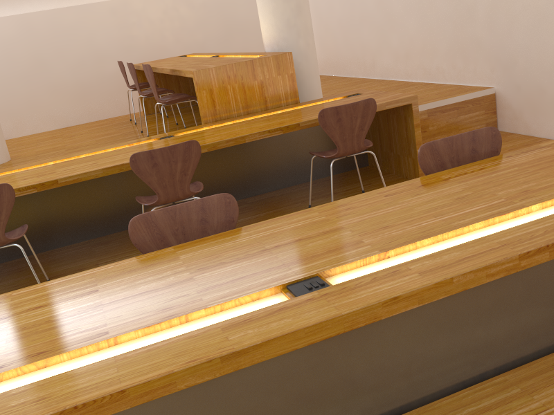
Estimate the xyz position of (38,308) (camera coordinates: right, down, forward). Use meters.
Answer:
(-0.66, 0.28, 1.70)

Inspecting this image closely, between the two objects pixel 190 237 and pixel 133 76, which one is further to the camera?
pixel 133 76

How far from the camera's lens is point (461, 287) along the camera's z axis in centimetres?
148

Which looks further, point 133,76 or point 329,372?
point 133,76

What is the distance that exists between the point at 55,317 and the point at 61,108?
20.9 feet

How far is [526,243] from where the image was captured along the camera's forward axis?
61.7 inches

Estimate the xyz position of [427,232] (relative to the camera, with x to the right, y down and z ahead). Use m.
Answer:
(0.43, 0.07, 1.75)

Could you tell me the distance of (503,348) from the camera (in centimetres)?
159

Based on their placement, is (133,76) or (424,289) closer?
(424,289)

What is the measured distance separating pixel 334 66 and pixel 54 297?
22.0ft

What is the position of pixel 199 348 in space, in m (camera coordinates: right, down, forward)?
(-0.17, 0.31, 1.34)

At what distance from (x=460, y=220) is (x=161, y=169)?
1900 millimetres

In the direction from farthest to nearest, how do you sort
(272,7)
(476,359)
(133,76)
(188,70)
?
(133,76)
(272,7)
(188,70)
(476,359)

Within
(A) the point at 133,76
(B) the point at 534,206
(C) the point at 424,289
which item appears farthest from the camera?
(A) the point at 133,76

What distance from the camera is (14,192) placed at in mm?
3067

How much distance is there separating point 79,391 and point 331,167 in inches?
104

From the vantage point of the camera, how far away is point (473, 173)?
2210 mm

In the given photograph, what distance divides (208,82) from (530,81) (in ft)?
8.26

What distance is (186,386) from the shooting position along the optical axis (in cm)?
129

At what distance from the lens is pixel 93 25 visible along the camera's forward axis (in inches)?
290

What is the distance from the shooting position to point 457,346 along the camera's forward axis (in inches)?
60.5

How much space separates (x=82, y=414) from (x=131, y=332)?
28cm

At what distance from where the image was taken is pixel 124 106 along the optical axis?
771 centimetres
